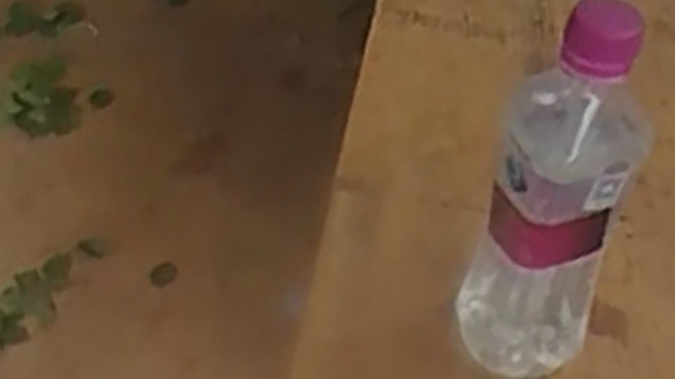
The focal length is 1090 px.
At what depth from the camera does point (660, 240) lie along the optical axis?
62.4 cm

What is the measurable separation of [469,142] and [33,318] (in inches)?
46.17

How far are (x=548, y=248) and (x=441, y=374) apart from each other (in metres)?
0.10

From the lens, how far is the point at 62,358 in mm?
1655

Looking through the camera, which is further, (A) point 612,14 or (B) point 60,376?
(B) point 60,376

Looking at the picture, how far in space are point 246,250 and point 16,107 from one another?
0.57m

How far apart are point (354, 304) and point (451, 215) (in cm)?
9.2

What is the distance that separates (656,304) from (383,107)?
0.21 metres

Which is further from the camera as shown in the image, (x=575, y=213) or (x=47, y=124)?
(x=47, y=124)

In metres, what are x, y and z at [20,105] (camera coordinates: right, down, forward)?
(-0.584, -0.155, 2.011)

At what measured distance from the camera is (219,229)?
178.2 centimetres

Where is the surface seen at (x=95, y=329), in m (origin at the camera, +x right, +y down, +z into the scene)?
(-0.372, 0.216, 1.670)

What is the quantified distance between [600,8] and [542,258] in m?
0.12

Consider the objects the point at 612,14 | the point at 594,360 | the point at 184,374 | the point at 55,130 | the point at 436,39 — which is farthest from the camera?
the point at 55,130

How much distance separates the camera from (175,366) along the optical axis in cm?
158.8

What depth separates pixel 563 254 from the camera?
1.597 feet

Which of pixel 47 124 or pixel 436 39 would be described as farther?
pixel 47 124

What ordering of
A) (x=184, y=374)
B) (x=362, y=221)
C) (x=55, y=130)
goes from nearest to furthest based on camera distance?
(x=362, y=221) < (x=184, y=374) < (x=55, y=130)

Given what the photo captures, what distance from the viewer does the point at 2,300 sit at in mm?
1702

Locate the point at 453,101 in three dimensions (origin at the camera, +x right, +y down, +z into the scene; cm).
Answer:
(7.5, -5.7, 70.4)

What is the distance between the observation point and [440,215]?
2.075 feet

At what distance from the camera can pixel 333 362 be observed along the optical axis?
1.802ft

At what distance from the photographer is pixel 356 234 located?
616 millimetres
